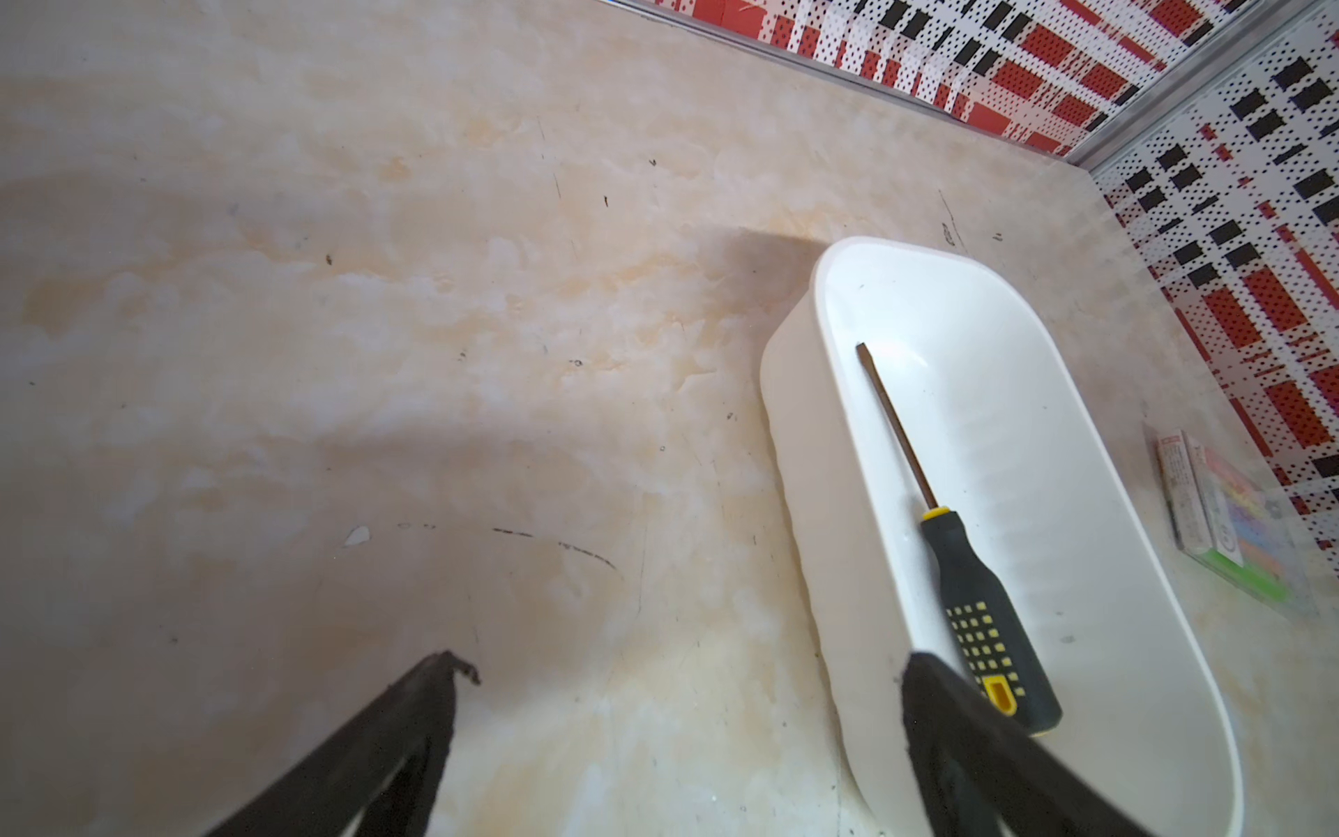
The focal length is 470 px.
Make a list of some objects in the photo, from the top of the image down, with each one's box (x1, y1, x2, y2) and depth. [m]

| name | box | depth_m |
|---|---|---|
| white plastic container | [761, 238, 1243, 837] | 0.274 |
| black yellow screwdriver | [856, 343, 1062, 735] | 0.213 |

